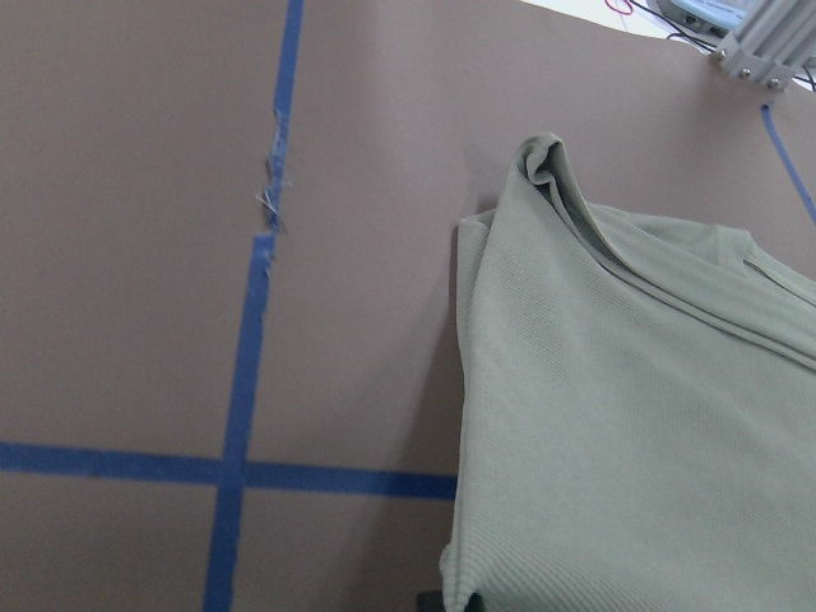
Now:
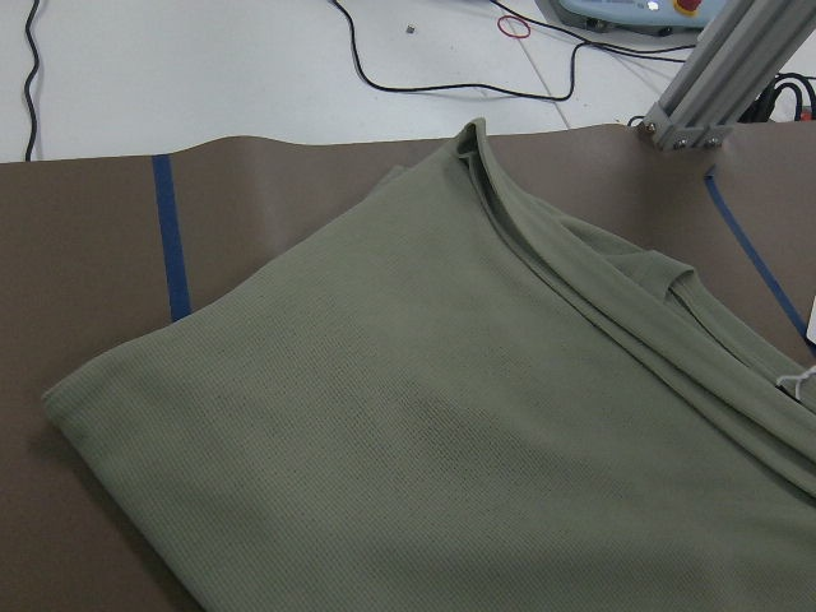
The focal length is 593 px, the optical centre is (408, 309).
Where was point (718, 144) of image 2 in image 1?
[780, 88]
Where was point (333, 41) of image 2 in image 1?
out of view
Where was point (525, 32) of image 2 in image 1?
[628, 10]
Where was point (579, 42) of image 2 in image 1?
[675, 32]
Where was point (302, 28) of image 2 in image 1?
out of view
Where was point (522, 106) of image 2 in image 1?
hidden
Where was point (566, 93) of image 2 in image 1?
hidden
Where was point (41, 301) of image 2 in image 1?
out of view
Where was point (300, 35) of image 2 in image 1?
out of view
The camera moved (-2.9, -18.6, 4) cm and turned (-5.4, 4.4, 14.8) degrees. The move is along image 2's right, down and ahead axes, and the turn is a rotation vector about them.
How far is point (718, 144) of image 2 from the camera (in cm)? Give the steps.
Match in image 1: (780, 88)
Lens distortion: small
With the camera's turn undone = (780, 88) rotated by (5.4, -4.4, -14.8) degrees = (660, -51)
Shift in y = -51 − 144 = -195 px
Pixels from centre = -51 − 309 = -360 px
Depth = (focal length × move down − pixels from centre × move ahead) / shift = (593 × (-18.6) − (-360) × 4) / (-195) = (-11029.8 − (-1440)) / (-195) = -9589.8 / (-195) = 49.2 cm
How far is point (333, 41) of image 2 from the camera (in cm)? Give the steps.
Match in image 1: out of view, so can't triangulate
Depth ≈ 62.8 cm
